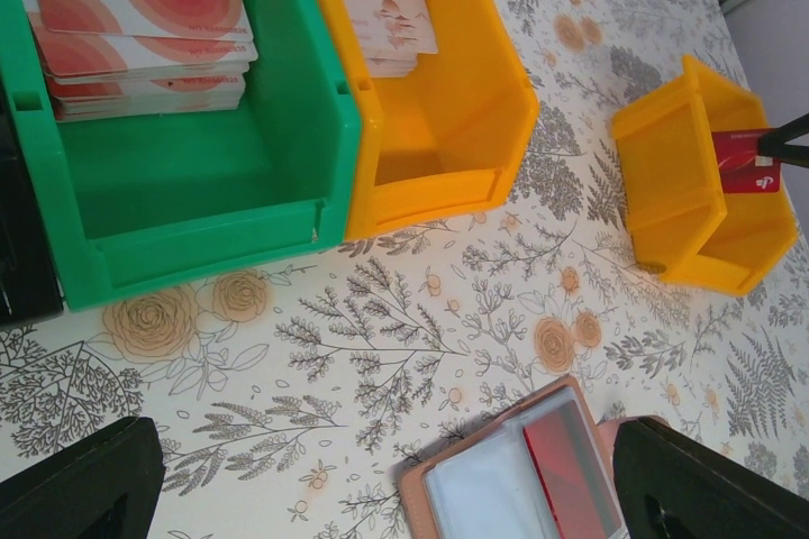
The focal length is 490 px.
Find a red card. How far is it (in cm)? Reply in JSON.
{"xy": [750, 171], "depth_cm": 40.2}
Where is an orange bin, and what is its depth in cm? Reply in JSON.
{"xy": [448, 117], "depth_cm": 31.5}
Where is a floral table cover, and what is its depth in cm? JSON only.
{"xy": [309, 367], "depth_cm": 25.0}
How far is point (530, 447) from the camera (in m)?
0.29
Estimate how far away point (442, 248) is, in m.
0.31
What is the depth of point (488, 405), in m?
0.30
